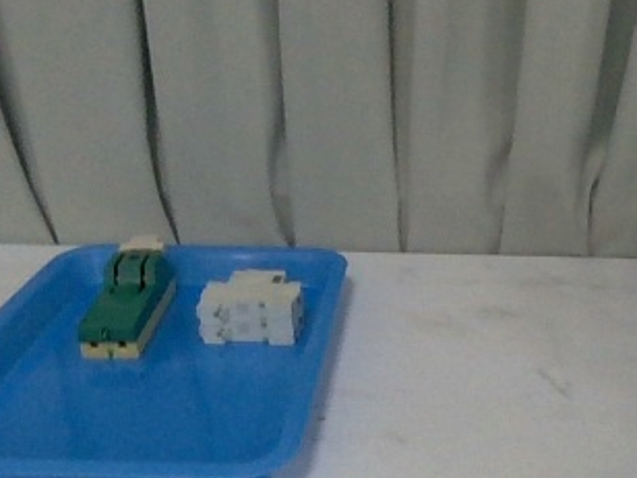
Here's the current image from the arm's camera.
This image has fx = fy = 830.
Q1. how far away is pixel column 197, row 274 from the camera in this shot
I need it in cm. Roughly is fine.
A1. 76 centimeters, roughly.

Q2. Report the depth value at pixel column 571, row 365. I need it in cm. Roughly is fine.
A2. Its depth is about 60 centimeters.

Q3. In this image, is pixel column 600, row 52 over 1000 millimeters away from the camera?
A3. No

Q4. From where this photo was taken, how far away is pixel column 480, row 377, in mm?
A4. Approximately 596 millimeters.

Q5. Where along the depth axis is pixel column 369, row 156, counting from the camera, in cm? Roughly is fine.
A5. 72 centimeters, roughly.

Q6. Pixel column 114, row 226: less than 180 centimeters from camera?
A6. Yes

